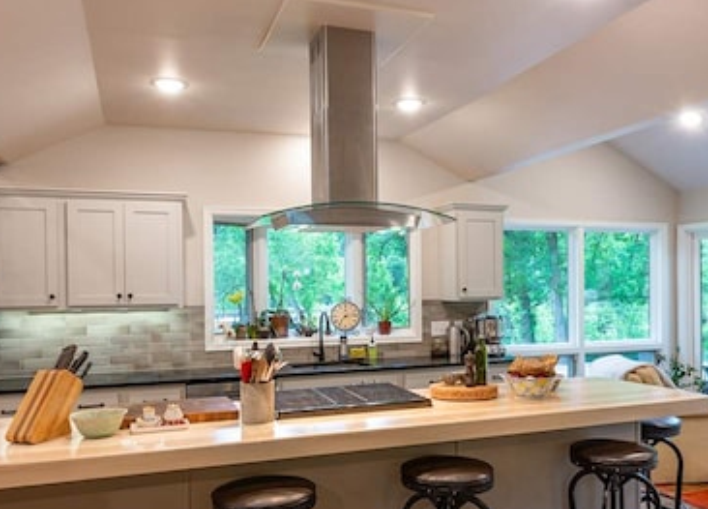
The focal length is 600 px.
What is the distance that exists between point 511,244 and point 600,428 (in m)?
3.04

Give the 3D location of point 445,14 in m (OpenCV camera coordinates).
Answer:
(0.41, -1.10, 2.92)

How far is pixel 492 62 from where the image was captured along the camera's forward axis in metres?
3.51

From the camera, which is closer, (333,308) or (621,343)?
(333,308)

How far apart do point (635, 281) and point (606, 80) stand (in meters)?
3.35

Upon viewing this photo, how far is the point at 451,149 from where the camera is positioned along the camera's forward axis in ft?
17.4

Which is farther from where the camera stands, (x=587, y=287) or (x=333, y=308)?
(x=587, y=287)

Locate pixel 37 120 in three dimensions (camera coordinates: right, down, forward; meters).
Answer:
(-2.01, -0.84, 3.76)

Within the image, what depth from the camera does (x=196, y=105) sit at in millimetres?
4162

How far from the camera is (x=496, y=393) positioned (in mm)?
3055

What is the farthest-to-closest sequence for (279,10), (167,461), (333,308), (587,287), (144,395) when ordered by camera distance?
(587,287) → (333,308) → (144,395) → (279,10) → (167,461)

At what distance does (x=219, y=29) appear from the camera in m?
2.99

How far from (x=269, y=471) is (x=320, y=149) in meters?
1.54

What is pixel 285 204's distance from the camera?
4993 millimetres

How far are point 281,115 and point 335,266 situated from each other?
56.2 inches

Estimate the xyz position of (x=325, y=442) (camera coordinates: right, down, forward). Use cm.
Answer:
(-11, 73, 229)

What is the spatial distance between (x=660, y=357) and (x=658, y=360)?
0.05m

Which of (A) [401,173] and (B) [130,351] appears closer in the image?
(B) [130,351]

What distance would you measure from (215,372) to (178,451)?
2355 mm

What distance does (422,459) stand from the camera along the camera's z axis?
2.59 metres

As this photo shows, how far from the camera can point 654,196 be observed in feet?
21.6

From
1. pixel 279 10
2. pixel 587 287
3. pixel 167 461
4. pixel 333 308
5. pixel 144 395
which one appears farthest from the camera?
pixel 587 287

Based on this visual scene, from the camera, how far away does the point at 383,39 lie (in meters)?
3.09
